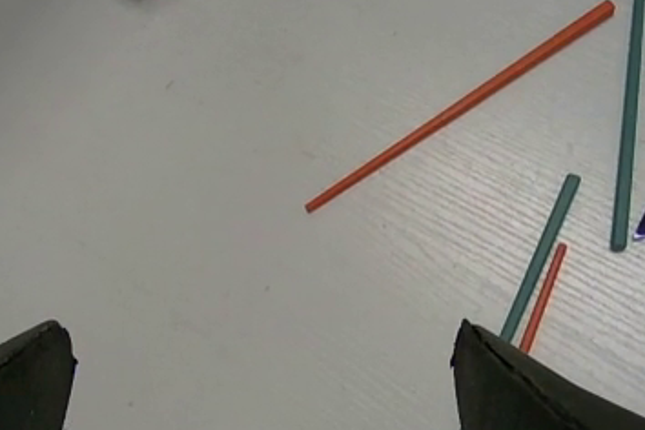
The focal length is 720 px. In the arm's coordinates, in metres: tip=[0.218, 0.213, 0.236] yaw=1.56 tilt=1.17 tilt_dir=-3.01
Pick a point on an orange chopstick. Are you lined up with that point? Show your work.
Orange chopstick: pixel (605, 11)
Going straight down, the gripper lands at: (418, 403)
Offset right in the image ≈ 0.103 m
Offset up in the image ≈ 0.194 m
Image right, in the arm's axes = (cos(yaw), sin(yaw)) = (cos(1.56), sin(1.56)) = (0.011, 1.000)
Image up, in the arm's axes = (-sin(yaw), cos(yaw)) = (-1.000, 0.011)
Move = offset right × image right + offset up × image up = 0.103 × (0.011, 1.000) + 0.194 × (-1.000, 0.011) = (-0.193, 0.105) m
Goal = tip + move = (0.218, 0.213) + (-0.193, 0.105) = (0.025, 0.318) m
Length of the move = √((-0.193)² + 0.105²) = 0.220 m
Lined up (within 0.02 m)? 0.220 ≥ 0.02, so no
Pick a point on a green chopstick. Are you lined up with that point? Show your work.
Green chopstick: pixel (569, 190)
Going straight down, the gripper lands at: (418, 403)
Offset right in the image ≈ 0.078 m
Offset up in the image ≈ 0.101 m
Image right, in the arm's axes = (cos(yaw), sin(yaw)) = (cos(1.56), sin(1.56)) = (0.011, 1.000)
Image up, in the arm's axes = (-sin(yaw), cos(yaw)) = (-1.000, 0.011)
Move = offset right × image right + offset up × image up = 0.078 × (0.011, 1.000) + 0.101 × (-1.000, 0.011) = (-0.100, 0.079) m
Goal = tip + move = (0.218, 0.213) + (-0.100, 0.079) = (0.118, 0.292) m
Length of the move = √((-0.100)² + 0.079²) = 0.127 m
Lined up (within 0.02 m)? 0.127 ≥ 0.02, so no
